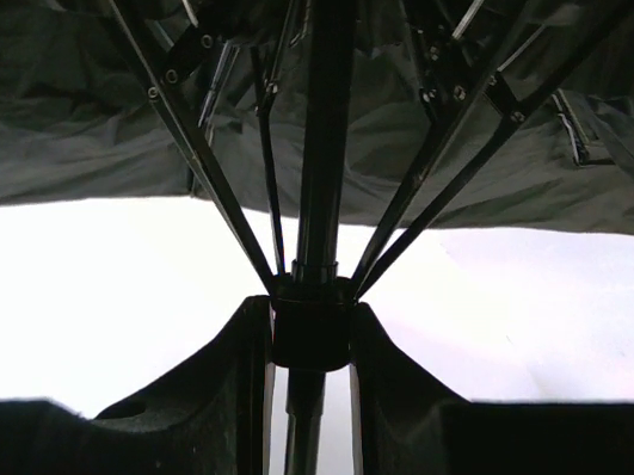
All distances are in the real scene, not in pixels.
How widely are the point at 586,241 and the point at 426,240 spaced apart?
283 mm

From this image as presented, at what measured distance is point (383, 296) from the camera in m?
0.83

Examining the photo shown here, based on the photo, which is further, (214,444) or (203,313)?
(203,313)

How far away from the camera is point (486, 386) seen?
0.87 m

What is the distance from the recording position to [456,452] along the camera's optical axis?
34 millimetres

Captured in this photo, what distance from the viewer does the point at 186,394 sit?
0.08m

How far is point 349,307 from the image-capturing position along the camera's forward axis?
0.435 feet

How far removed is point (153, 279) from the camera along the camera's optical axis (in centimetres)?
70.3

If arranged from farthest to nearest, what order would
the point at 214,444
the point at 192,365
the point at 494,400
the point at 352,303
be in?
1. the point at 494,400
2. the point at 352,303
3. the point at 192,365
4. the point at 214,444

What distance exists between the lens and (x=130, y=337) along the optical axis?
681 mm

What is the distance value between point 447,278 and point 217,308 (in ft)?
1.29

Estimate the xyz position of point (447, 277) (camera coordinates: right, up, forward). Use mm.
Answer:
(223, -69, 881)

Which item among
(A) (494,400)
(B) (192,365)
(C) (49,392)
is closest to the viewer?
(B) (192,365)

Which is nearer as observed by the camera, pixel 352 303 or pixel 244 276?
pixel 352 303

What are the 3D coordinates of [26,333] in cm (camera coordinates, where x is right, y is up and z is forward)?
(-35.6, -11.8, 63.9)

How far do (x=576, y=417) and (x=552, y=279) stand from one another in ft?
2.54

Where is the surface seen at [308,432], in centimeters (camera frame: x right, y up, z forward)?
(-0.2, -5.4, 14.1)

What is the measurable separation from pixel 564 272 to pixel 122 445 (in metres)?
0.76

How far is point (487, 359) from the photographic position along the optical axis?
88.1cm

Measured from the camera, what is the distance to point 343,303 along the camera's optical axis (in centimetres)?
13.3

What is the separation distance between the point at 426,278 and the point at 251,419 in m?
0.79

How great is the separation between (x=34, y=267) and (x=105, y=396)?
0.606 ft
